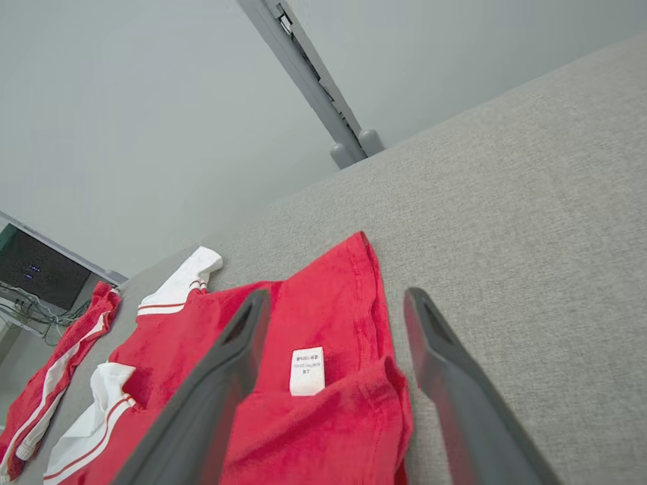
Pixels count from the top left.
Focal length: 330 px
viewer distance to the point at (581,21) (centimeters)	51.0
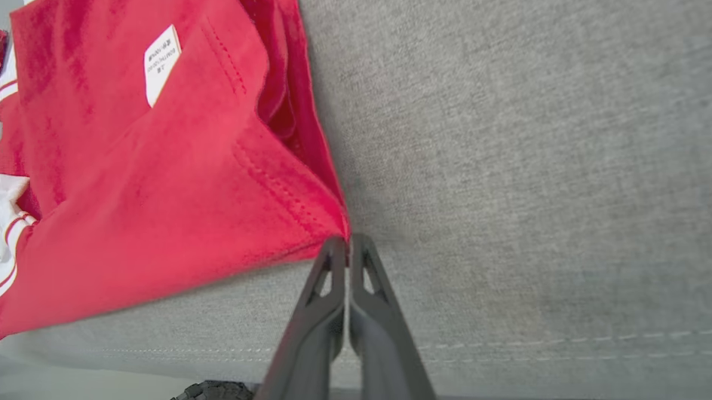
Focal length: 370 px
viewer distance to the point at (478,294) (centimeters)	11.1
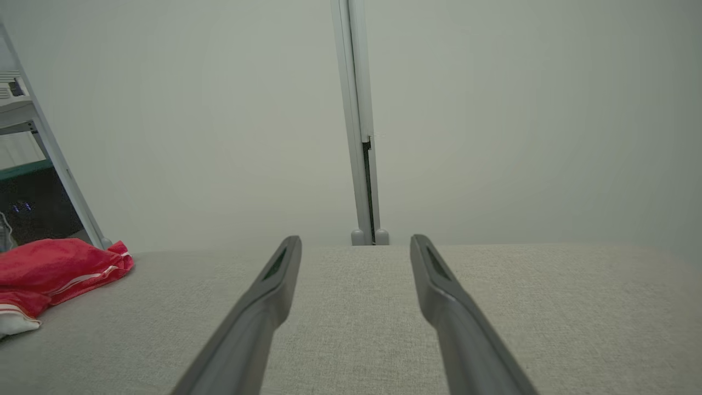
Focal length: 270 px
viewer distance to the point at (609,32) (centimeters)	49.3
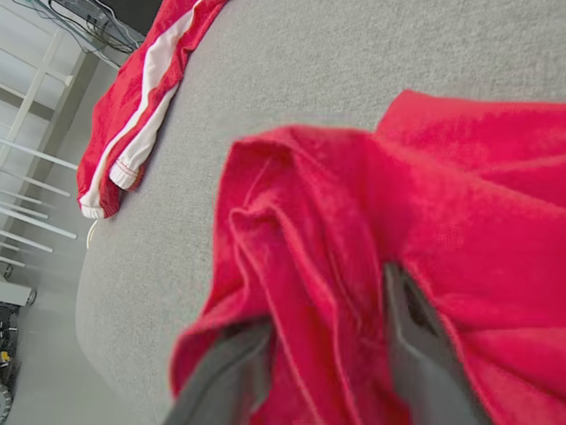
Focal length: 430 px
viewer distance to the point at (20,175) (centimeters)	234.5
